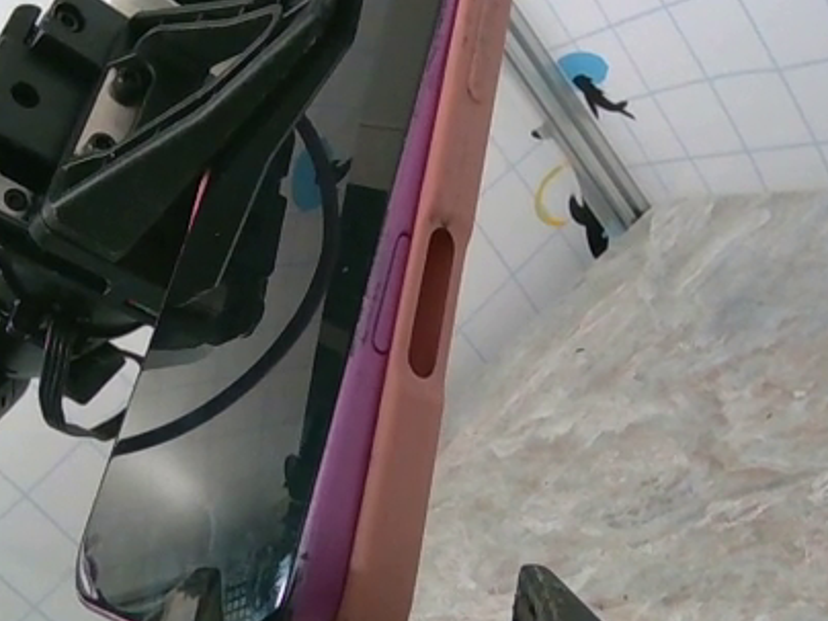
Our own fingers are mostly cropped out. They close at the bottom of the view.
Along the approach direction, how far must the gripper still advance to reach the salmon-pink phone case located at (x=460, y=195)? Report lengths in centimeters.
3.9 cm
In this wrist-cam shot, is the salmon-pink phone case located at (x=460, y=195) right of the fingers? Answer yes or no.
yes
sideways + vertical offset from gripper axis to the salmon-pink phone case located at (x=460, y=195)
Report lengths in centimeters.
1.2 cm right, 3.9 cm up
